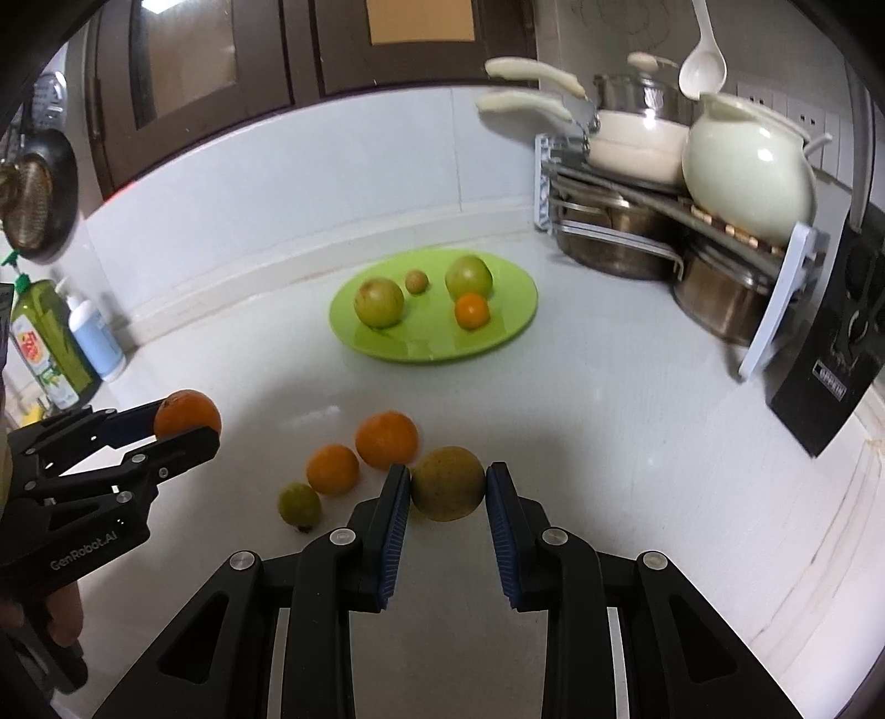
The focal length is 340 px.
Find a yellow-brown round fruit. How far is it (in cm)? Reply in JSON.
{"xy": [448, 484], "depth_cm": 11.1}
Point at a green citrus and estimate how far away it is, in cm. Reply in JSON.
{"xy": [298, 504], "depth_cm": 18.0}
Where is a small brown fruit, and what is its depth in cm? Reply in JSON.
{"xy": [415, 282], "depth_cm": 36.0}
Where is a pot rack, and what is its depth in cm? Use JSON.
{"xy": [652, 200], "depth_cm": 27.1}
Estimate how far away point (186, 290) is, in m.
0.39
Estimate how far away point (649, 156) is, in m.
0.27
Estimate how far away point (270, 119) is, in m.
0.29
